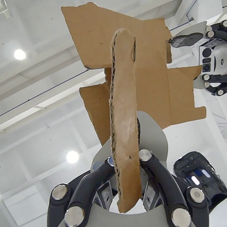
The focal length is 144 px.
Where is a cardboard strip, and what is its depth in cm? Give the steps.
Pixel: (125, 121)
Endpoints: (109, 121), (137, 119)
Span in the image = sqrt((137 - 109)^2 + (121 - 119)^2) = 28 px
Actual span: about 1.6 cm
Depth = focal length * actual span / span in the image = 144 * 1.6 / 28 = 8.2 cm
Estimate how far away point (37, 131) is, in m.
3.944
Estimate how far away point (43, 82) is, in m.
3.627
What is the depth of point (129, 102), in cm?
8.1
